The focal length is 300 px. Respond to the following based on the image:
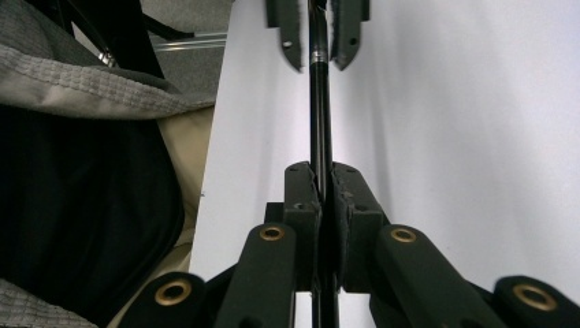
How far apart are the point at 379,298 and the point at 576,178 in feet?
0.607

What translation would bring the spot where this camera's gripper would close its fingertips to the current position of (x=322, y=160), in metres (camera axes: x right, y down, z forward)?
(0.003, -0.008, -0.004)

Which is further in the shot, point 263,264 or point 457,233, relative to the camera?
point 457,233

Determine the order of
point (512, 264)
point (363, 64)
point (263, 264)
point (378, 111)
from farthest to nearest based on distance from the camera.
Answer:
point (363, 64)
point (378, 111)
point (512, 264)
point (263, 264)

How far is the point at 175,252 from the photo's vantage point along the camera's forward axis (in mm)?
313

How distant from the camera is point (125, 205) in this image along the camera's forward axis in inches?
11.86

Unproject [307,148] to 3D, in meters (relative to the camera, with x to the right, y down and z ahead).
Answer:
(0.012, -0.011, 0.212)

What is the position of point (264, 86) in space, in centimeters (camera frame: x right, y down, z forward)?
(-2.0, -6.3, 24.2)

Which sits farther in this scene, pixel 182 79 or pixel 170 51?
pixel 170 51

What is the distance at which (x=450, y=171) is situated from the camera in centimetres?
18.9

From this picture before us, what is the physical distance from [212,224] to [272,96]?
109 millimetres

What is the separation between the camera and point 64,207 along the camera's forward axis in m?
0.261

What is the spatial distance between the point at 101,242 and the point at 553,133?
37.2 cm

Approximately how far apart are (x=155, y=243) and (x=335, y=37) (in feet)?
0.924

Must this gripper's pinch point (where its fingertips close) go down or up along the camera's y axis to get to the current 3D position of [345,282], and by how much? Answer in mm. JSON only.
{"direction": "down", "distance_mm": 25}

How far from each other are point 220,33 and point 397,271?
131.3 centimetres

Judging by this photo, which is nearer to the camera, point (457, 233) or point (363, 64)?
point (457, 233)

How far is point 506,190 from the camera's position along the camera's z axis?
179 mm

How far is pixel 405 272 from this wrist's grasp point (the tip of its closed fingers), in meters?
0.059

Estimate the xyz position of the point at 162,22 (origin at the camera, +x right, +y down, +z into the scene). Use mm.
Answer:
(-561, -622, 1300)

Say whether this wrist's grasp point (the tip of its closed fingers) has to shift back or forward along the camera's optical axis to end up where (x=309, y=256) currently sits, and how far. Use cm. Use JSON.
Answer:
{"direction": "back", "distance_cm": 3.5}

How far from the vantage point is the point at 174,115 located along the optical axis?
35.6cm

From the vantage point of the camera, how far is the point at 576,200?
0.562 feet

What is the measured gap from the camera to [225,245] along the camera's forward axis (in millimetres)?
190

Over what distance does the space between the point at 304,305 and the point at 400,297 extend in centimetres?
12.5

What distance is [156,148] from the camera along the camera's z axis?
33.0 cm

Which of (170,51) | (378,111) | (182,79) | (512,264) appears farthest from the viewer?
(170,51)
